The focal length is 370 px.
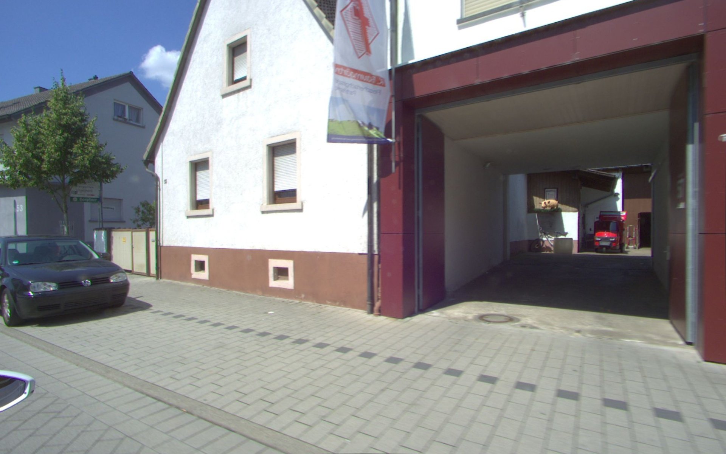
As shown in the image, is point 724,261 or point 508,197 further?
point 508,197

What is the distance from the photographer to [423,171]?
664 centimetres

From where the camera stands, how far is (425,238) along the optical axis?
677 centimetres

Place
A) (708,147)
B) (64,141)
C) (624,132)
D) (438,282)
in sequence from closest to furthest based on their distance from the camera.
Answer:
(708,147) < (438,282) < (624,132) < (64,141)

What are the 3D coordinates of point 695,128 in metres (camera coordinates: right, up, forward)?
(4.12, 1.25, 4.60)

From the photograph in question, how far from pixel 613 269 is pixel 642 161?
3275 millimetres

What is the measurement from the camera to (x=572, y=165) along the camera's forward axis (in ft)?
39.0

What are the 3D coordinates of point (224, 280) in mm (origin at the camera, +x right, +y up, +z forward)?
(-3467, -1109, 9226)

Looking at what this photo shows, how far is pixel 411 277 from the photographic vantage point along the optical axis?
20.8ft

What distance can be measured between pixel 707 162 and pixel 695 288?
1.49 m

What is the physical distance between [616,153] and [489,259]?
445cm

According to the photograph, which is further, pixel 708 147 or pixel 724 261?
pixel 708 147

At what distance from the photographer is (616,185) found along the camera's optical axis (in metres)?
19.0

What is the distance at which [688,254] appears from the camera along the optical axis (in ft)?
15.7

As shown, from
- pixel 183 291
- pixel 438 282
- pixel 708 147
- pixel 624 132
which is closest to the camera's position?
pixel 708 147

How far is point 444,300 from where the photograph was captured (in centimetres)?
774

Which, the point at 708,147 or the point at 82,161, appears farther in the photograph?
the point at 82,161

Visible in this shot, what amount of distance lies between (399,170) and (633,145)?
6836mm

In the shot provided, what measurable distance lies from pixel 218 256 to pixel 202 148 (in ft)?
9.12

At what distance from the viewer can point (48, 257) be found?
7742mm

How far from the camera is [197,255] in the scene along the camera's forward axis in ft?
32.5

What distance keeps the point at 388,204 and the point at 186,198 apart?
21.7 ft

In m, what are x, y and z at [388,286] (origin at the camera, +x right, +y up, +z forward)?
(0.42, -0.85, 6.30)
